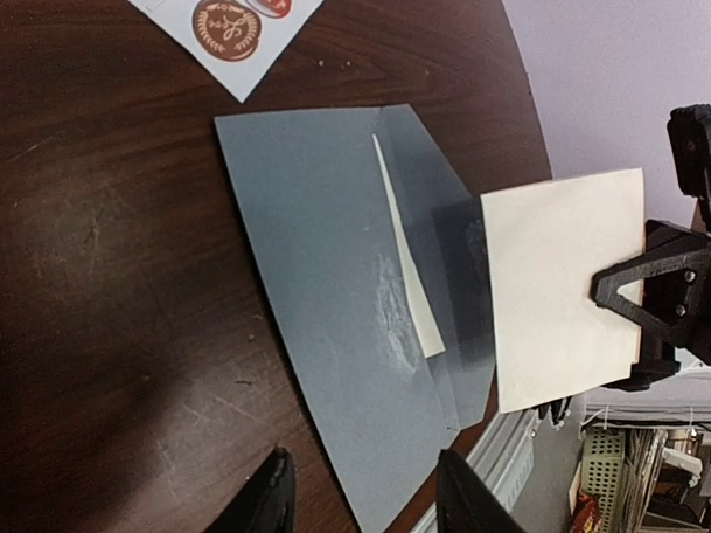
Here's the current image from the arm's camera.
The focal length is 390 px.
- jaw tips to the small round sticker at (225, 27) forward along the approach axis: 10.3 cm
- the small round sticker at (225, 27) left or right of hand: left
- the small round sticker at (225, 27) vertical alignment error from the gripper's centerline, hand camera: up: 12.0 cm
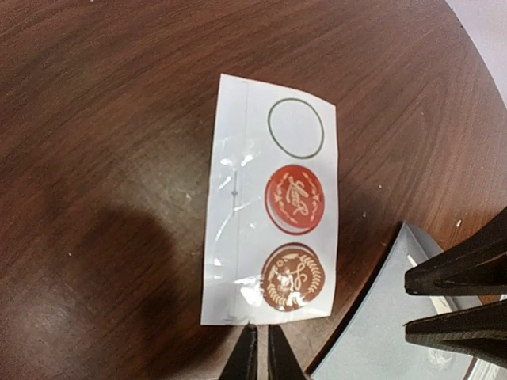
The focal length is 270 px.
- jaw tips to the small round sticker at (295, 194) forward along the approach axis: 5.2 cm
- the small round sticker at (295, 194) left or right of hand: right
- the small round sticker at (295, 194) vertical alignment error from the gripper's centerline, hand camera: up: 3.7 cm
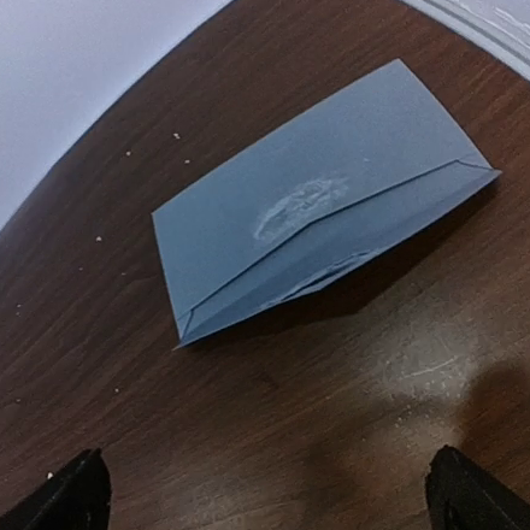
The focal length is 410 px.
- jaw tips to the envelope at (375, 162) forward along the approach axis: 18.3 cm
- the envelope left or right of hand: right
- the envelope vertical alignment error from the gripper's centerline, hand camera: up: 4.6 cm
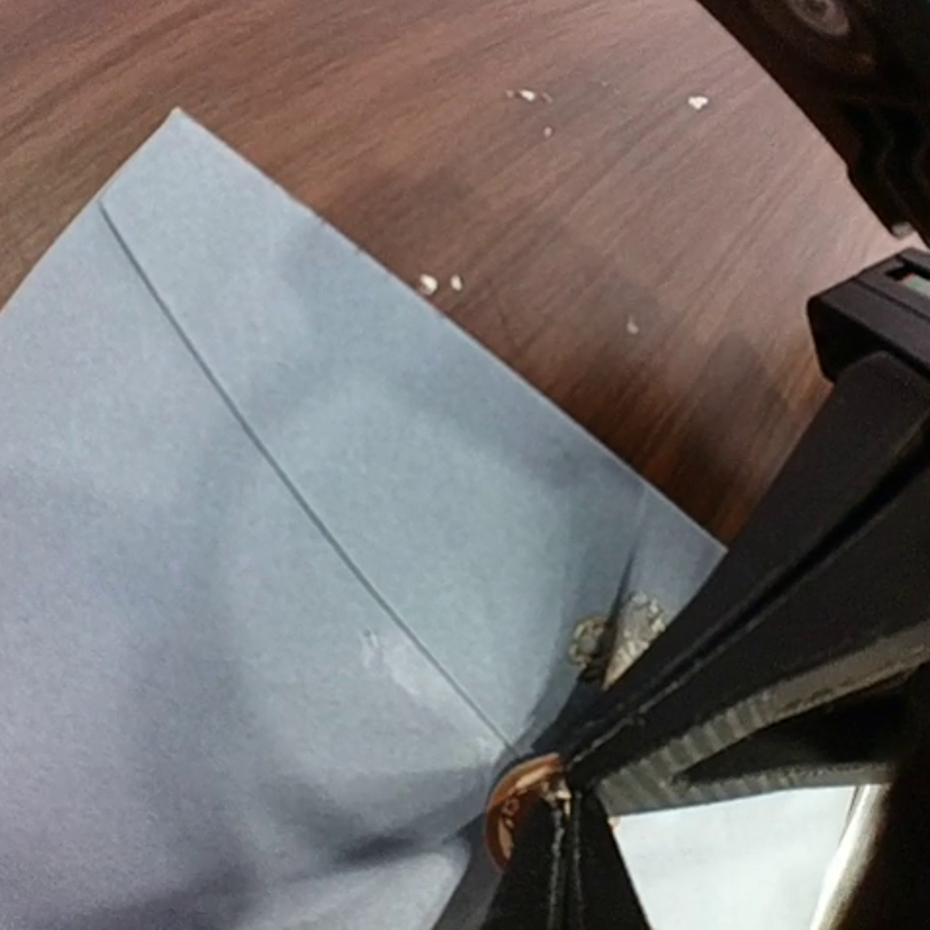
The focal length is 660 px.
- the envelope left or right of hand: left
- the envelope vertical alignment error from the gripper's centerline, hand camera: up: 4.7 cm
